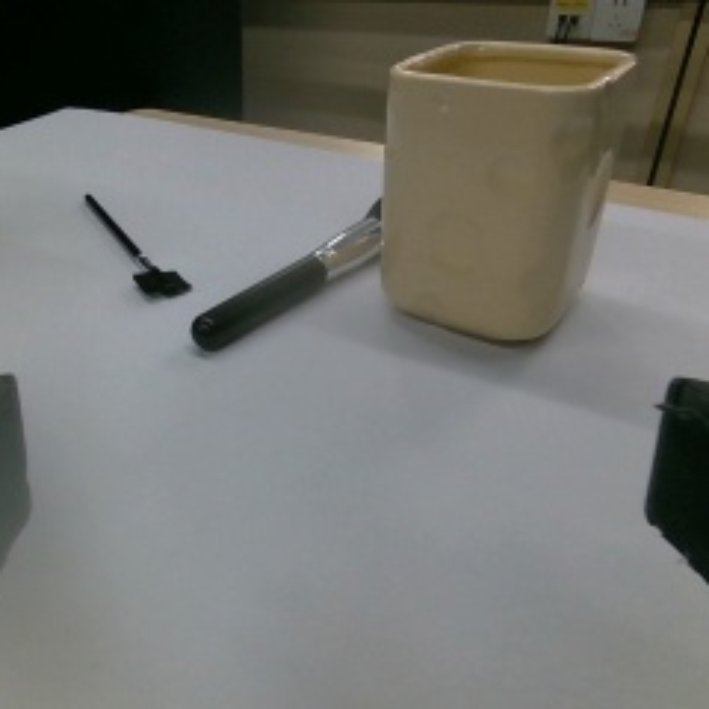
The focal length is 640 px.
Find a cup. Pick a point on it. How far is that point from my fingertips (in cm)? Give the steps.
Where the fingertips would meet: at (327, 390), depth ≈ 11.2 cm
Cup: at (503, 181), depth ≈ 23.8 cm
Ahead = object depth - fingertip depth = 23.8 - 11.2 = 12.6 cm
Right of the fingertips ≈ 7.6 cm
Down from the fingertips ≈ -7.0 cm
Total distance = √(ahead² + right² + down²) = √(12.6² + 7.6² + (-7.0)²) = 16.3 cm
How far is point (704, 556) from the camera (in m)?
0.079
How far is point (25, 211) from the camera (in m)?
0.444
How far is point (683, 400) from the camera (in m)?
0.079
